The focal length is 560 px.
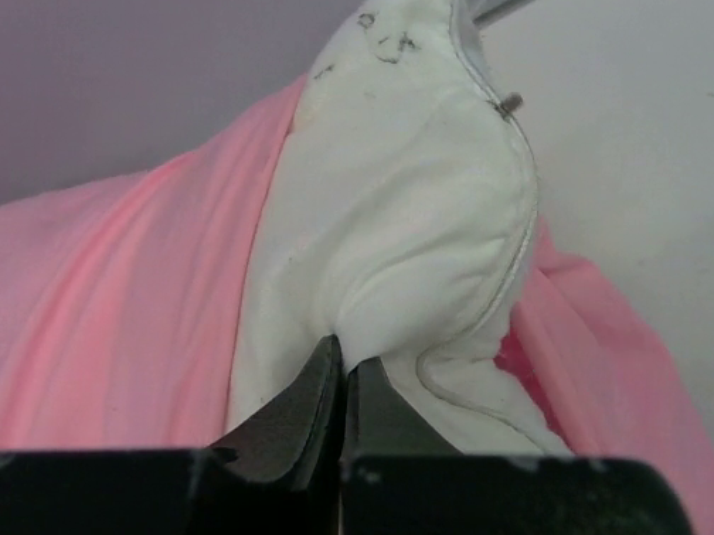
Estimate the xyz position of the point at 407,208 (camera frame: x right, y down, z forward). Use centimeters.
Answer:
(1.4, -1.6, 15.1)

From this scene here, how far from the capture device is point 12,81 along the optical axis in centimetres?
38.3

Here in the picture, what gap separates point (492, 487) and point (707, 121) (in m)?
0.563

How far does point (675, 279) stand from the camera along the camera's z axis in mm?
456

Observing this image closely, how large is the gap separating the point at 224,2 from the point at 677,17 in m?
0.410

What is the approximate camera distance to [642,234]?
18.44 inches

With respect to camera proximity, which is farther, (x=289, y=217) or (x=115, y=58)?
(x=115, y=58)

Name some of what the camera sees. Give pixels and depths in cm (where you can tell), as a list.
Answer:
- pillowcase (119, 321)
- pillow (403, 208): 15.1 cm

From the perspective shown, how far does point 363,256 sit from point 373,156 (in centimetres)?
3.1

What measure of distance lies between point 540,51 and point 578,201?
6.04 inches

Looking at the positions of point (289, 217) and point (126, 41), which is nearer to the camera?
point (289, 217)

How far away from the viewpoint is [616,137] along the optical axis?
0.492 meters

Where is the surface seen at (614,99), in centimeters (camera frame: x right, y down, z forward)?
(23.4, -15.2, 50.2)

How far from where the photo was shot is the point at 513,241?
149 mm

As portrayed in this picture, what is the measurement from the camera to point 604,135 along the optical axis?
0.495 m

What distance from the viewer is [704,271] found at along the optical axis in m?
0.454

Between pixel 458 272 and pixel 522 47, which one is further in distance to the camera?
pixel 522 47

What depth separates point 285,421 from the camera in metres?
0.088
